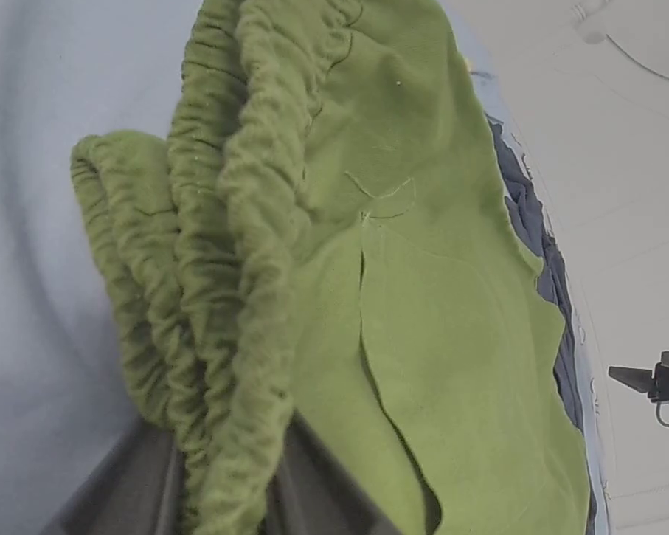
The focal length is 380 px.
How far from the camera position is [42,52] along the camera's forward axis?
66mm

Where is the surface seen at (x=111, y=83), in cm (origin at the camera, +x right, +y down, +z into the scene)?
(-5.9, -5.1, 8.4)

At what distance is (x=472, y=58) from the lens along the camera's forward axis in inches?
27.34

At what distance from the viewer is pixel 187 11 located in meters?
0.122

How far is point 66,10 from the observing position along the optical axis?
0.075 metres

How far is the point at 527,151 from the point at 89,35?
4.157 ft

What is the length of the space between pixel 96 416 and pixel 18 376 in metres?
0.018

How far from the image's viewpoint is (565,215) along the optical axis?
1036mm

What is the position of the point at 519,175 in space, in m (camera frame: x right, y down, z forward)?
(0.330, -0.147, 0.655)

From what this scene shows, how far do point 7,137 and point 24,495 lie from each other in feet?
0.235

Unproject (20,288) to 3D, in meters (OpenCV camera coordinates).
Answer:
(-0.057, 0.006, 0.055)

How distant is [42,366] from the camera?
0.184 ft

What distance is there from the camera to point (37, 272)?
0.192 ft

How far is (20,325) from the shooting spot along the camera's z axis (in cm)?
5.4

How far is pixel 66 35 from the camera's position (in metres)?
0.074
